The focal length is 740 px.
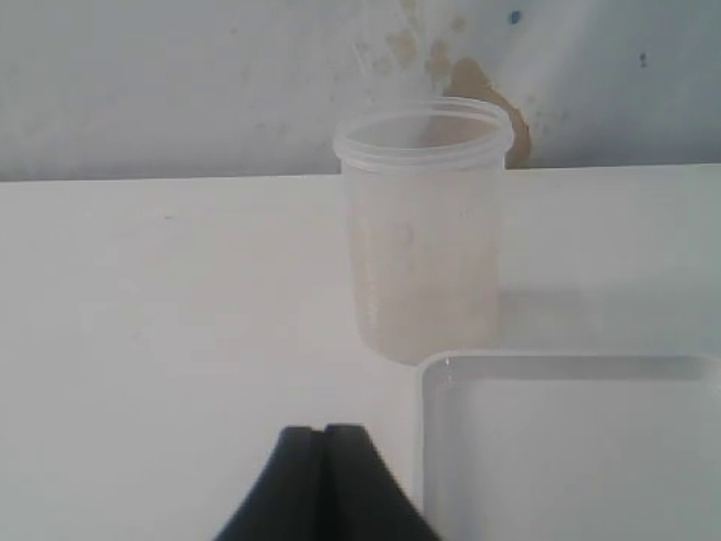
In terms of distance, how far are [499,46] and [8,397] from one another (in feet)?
1.602

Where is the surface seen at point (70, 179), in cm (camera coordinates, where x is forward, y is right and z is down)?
(77.1, -30.6, -9.6)

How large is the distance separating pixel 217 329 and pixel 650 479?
27.5cm

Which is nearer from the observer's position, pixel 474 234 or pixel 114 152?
pixel 474 234

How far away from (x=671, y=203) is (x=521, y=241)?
137mm

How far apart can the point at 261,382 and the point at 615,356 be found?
204mm

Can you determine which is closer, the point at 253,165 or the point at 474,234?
the point at 474,234

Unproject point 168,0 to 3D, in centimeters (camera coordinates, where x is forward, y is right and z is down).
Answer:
(66.5, -17.3, -24.3)

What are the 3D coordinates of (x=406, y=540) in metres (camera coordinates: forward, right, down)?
(0.083, 0.005, 0.030)

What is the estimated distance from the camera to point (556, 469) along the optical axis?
374 millimetres

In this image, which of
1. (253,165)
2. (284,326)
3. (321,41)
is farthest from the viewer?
(253,165)

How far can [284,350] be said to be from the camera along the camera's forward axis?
18.60 inches

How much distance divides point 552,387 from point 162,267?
311 mm

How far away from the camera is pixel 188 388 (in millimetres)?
443

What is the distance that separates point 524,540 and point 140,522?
0.588ft

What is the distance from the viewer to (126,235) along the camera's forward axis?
0.633 m

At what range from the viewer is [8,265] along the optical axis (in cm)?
59.6

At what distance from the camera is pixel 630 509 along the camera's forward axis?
35.0cm

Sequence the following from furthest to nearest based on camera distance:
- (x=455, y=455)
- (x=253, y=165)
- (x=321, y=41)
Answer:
(x=253, y=165)
(x=321, y=41)
(x=455, y=455)

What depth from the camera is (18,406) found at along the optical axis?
43.5 cm

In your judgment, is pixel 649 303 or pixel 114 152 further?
pixel 114 152

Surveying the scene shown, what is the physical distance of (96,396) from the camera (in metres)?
0.441

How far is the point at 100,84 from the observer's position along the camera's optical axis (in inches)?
27.98
